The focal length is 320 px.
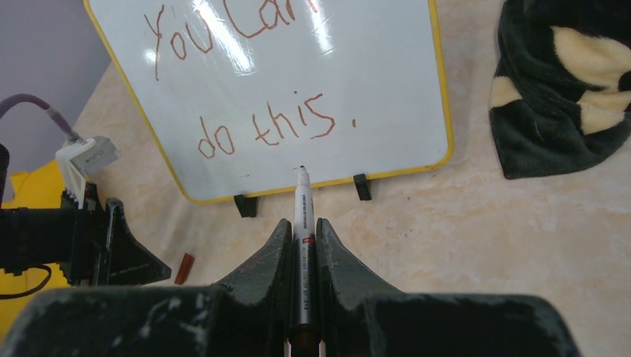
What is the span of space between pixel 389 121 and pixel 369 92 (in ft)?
0.12

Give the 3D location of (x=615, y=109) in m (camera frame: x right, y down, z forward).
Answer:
(0.289, -0.068, 0.306)

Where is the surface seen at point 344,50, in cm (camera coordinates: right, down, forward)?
(2.8, -12.3, 30.5)

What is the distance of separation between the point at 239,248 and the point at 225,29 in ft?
0.86

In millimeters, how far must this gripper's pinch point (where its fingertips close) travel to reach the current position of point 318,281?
44

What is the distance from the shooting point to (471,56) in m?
0.41

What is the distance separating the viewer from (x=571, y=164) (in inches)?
12.24

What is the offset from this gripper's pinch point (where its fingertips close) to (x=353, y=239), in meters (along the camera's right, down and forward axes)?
(0.048, 0.048, 0.222)

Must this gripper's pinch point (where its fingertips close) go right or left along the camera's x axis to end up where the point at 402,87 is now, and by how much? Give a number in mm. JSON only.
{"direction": "right", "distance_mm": 87}

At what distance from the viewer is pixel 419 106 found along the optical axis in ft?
1.02

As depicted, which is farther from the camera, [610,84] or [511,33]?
[511,33]

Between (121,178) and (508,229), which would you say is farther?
(121,178)

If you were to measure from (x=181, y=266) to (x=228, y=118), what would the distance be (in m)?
0.21

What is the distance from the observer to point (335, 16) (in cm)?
29.3

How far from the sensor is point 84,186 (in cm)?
31.6

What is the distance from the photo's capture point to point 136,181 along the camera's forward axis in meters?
0.56

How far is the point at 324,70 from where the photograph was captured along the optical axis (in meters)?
0.32

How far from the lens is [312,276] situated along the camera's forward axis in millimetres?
108

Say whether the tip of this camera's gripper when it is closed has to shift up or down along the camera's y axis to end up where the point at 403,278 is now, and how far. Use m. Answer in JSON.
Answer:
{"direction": "down", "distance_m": 0.081}

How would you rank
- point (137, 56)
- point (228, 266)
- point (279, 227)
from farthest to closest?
point (228, 266) > point (137, 56) > point (279, 227)

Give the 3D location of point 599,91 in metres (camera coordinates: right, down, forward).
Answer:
(0.271, -0.086, 0.304)

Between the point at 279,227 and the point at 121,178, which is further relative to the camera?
the point at 121,178

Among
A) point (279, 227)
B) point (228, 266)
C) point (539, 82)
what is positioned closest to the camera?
point (279, 227)

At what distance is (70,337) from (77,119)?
96.4 centimetres

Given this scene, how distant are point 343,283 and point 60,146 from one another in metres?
0.92

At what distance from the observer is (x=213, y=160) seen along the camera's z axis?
404mm

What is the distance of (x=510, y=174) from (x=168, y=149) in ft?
1.31
